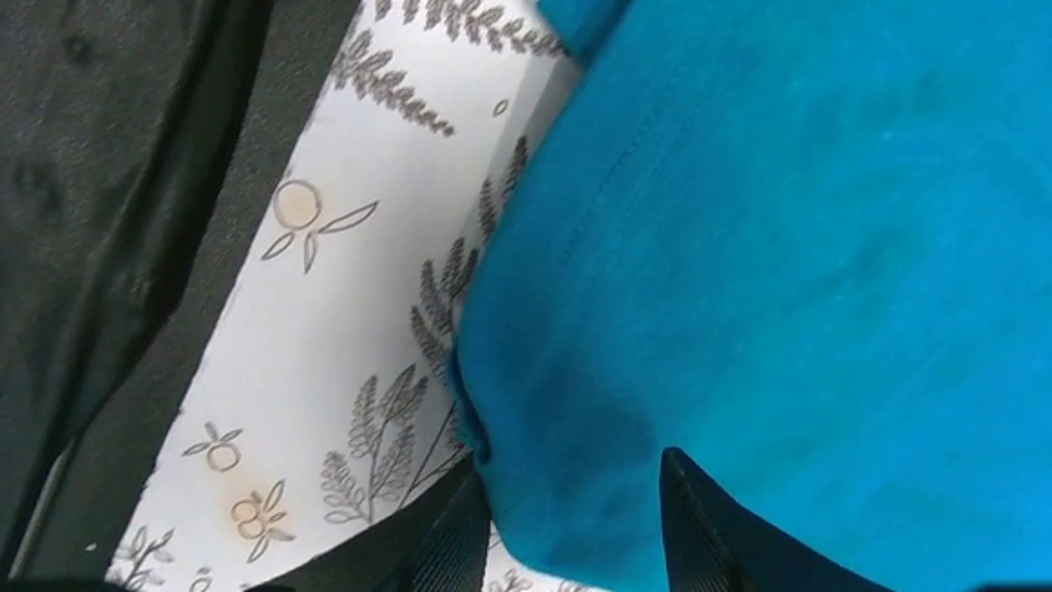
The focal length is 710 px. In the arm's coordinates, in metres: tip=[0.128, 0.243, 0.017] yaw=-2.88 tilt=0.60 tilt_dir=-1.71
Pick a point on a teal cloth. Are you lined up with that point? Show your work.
Teal cloth: at (826, 245)
Spot straight below the gripper: (570, 457)
Offset right in the picture: about 0.055 m
Offset up in the picture: about 0.042 m
Picture right, in the arm's axes = (cos(yaw), sin(yaw)) = (cos(-2.88), sin(-2.88)) = (-0.966, -0.259)
Picture up, in the arm's axes = (-sin(yaw), cos(yaw)) = (0.259, -0.966)
Move = offset right * picture right + offset up * picture up = 0.055 * (-0.966, -0.259) + 0.042 * (0.259, -0.966) = (-0.042, -0.055) m
New position = tip + move = (0.128, 0.243) + (-0.042, -0.055) = (0.086, 0.188) m
Distance to move = sqrt((-0.042)^2 + (-0.055)^2) = 0.069 m
Lined up (within 0.02 m)? 0.069 >= 0.02, so no
